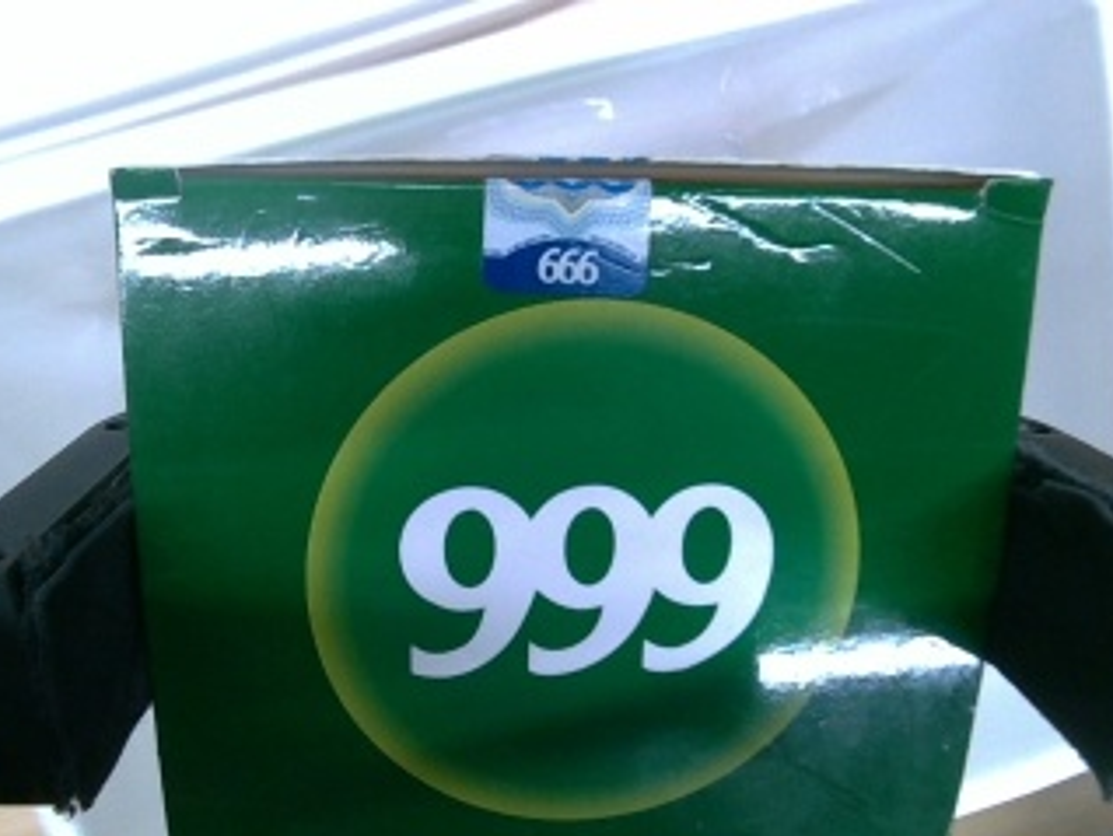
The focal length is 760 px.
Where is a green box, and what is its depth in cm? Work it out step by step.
Pixel: (575, 411)
Endpoints: (138, 500), (1002, 500)
Apparent size = 1002 − 138 = 864 px
Actual size ≈ 8.6 cm
Depth = focal length × actual size / apparent size = 760 × 8.6 / 864 = 7.6 cm
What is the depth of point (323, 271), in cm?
6.9
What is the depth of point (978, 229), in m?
0.071
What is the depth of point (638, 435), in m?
0.073
